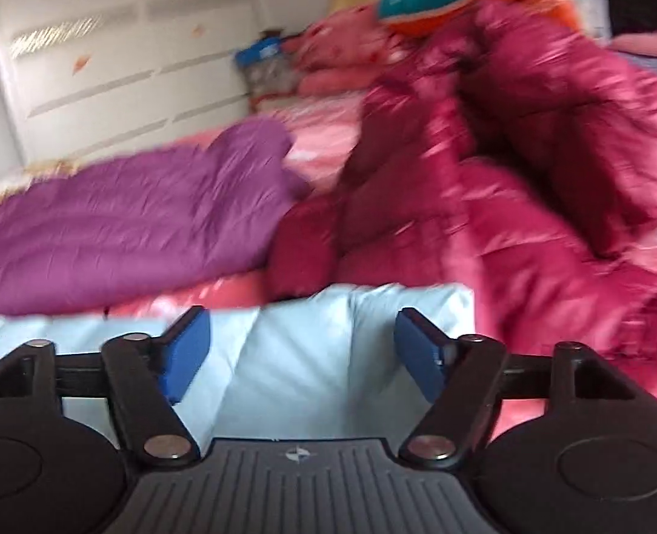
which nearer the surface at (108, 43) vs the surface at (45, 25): the surface at (45, 25)
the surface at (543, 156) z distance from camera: 0.28 metres
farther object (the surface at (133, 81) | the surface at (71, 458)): the surface at (133, 81)
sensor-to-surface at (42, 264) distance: 0.36 metres
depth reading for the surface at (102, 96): 2.00 metres
